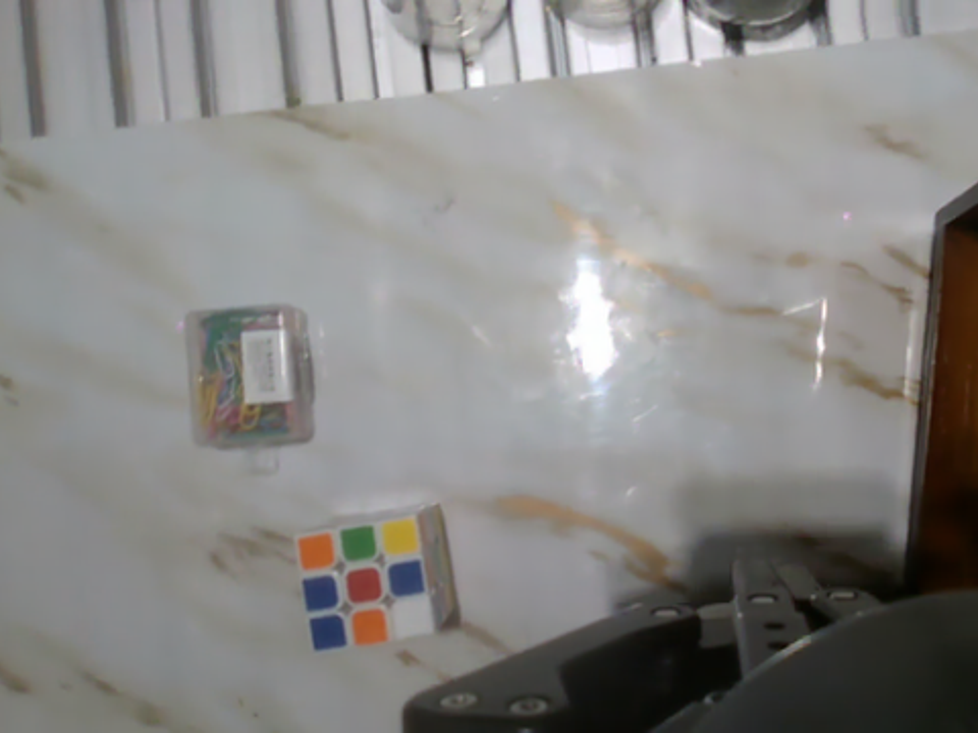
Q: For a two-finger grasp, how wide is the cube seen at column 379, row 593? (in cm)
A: 6.9 cm
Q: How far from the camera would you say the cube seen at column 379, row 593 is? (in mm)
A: 409 mm
